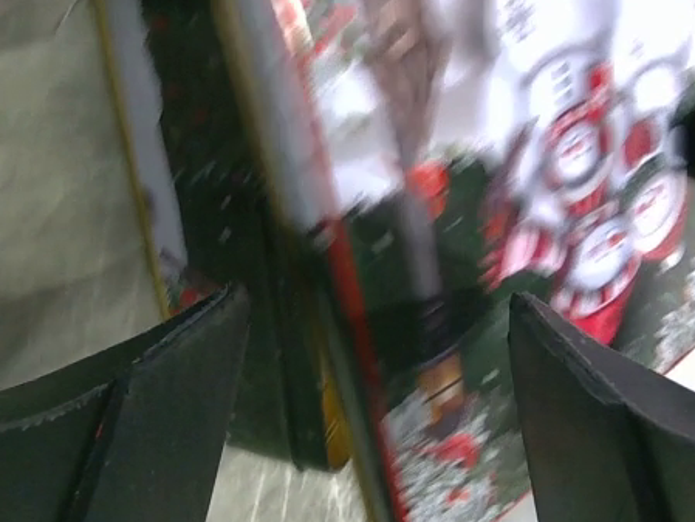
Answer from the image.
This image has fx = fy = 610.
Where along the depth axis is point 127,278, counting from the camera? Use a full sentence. Relative to the camera, point 127,278 sits at a depth of 185 mm.
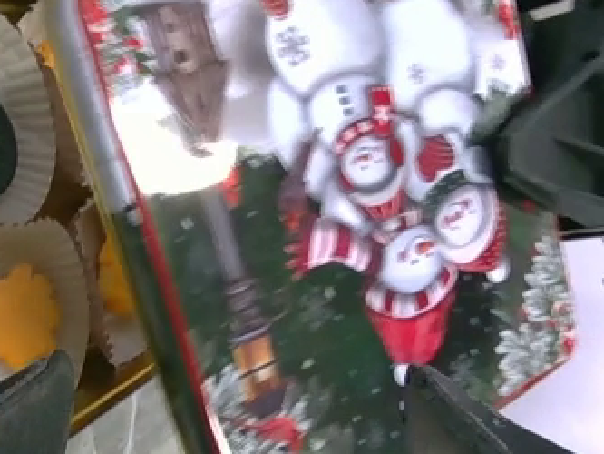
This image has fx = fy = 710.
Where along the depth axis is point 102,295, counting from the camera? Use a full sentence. Relative to the camera, point 102,295 sits at a depth of 308 mm.
